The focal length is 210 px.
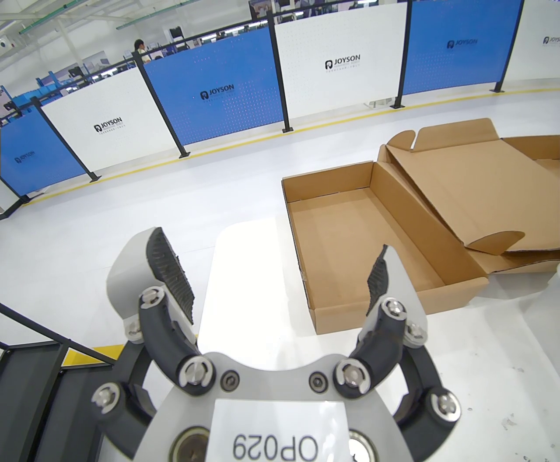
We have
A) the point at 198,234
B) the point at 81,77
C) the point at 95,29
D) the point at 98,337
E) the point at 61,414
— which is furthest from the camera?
the point at 95,29

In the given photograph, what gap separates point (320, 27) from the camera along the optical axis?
6.756ft

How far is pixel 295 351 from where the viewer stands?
276mm

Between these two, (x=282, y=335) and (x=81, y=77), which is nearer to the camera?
(x=282, y=335)

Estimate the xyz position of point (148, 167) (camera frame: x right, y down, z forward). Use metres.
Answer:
(-1.610, -0.880, 2.699)

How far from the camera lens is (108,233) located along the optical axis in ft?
5.91

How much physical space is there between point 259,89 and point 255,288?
289.2 cm

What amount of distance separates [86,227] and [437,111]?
12.974 ft

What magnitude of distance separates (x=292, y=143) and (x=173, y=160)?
155.4 cm

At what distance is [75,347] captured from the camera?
781 millimetres

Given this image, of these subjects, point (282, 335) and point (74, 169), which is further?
point (74, 169)

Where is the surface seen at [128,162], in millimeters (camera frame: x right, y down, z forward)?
(-1937, -983, 2776)

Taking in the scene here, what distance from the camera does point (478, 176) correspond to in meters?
0.37

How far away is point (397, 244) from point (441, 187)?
139 mm

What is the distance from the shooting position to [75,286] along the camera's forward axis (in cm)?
142.3

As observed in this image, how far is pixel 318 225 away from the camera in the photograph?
435mm

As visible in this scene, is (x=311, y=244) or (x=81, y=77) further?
(x=81, y=77)

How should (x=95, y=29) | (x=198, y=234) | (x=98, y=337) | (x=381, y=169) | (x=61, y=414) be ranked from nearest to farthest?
(x=381, y=169) < (x=61, y=414) < (x=98, y=337) < (x=198, y=234) < (x=95, y=29)

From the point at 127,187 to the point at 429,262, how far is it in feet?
9.49

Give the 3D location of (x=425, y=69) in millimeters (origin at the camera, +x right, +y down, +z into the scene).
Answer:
(1867, -2008, 2364)

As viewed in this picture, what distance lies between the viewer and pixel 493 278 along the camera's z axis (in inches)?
11.30

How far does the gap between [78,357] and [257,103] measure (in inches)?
116.65

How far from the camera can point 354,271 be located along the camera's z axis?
34.5 cm
